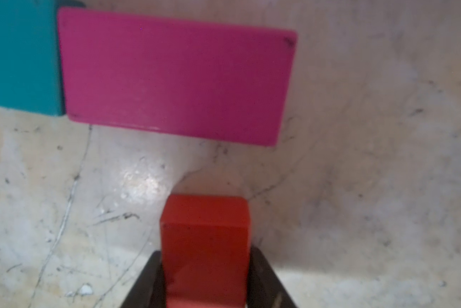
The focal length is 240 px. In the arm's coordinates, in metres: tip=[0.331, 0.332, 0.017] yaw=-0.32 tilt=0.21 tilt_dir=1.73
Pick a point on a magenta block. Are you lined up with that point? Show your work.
Magenta block: at (177, 75)
Going straight down, the gripper lands at: (203, 271)
Gap right in the image ≈ -0.006 m
Gap up in the image ≈ 0.072 m
Image right, in the arm's axes = (cos(yaw), sin(yaw)) = (cos(-0.32), sin(-0.32)) = (0.949, -0.315)
Image up, in the arm's axes = (-sin(yaw), cos(yaw)) = (0.315, 0.949)
Move = gap right × image right + gap up × image up = -0.006 × (0.949, -0.315) + 0.072 × (0.315, 0.949) = (0.017, 0.070) m
New position = tip + move = (0.331, 0.332) + (0.017, 0.070) = (0.348, 0.402) m
Length of the move = √(0.017² + 0.070²) = 0.072 m
Lined up (within 0.02 m)? 0.072 ≥ 0.02, so no
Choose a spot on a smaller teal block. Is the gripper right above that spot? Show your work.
Smaller teal block: at (7, 46)
Going straight down, the gripper lands at: (203, 271)
Gap right in the image ≈ -0.054 m
Gap up in the image ≈ 0.079 m
Image right, in the arm's axes = (cos(yaw), sin(yaw)) = (cos(-0.32), sin(-0.32)) = (0.949, -0.315)
Image up, in the arm's axes = (-sin(yaw), cos(yaw)) = (0.315, 0.949)
Move = gap right × image right + gap up × image up = -0.054 × (0.949, -0.315) + 0.079 × (0.315, 0.949) = (-0.026, 0.092) m
New position = tip + move = (0.331, 0.332) + (-0.026, 0.092) = (0.305, 0.424) m
Length of the move = √((-0.026)² + 0.092²) = 0.096 m
Lined up (within 0.02 m)? 0.096 ≥ 0.02, so no
